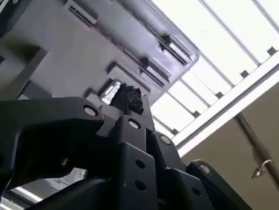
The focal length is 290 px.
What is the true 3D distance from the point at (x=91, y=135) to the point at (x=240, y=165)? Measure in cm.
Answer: 159.1
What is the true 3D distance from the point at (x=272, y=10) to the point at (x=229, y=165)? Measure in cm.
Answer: 133.4
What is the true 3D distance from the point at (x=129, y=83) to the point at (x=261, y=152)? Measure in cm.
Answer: 34.7
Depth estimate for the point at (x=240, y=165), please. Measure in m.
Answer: 1.567
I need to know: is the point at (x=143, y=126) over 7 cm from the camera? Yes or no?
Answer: Yes
